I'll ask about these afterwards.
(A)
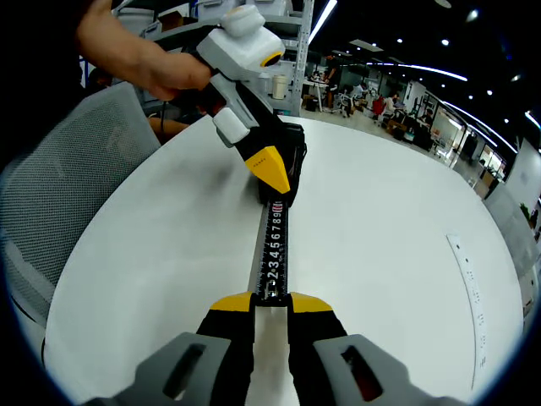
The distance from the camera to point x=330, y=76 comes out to 325 cm.
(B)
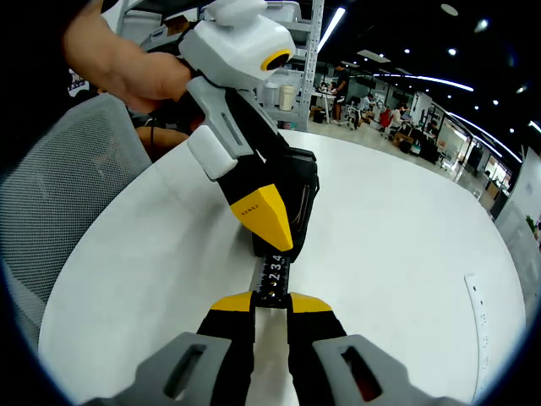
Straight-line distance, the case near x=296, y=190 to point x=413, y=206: 28 cm.
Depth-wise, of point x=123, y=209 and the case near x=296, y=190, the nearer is the case near x=296, y=190.
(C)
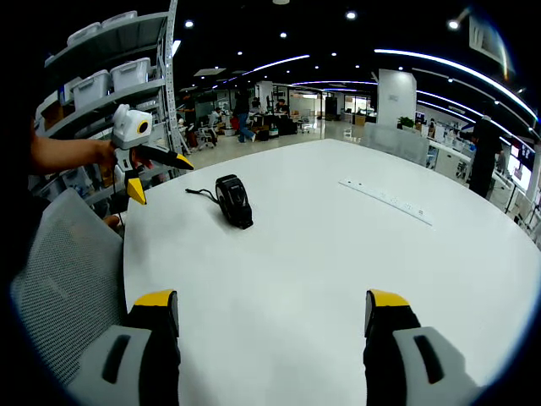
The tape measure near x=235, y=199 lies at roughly 32 cm from the camera.
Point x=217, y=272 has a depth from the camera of 25 cm.
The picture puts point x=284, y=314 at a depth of 19 cm.
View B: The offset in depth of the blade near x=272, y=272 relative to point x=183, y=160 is -17 cm.
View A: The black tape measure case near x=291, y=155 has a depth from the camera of 18 cm.
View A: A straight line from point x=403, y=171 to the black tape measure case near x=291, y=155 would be 34 cm long.
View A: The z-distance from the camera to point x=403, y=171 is 34 cm.
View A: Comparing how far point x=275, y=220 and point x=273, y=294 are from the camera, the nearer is point x=273, y=294.
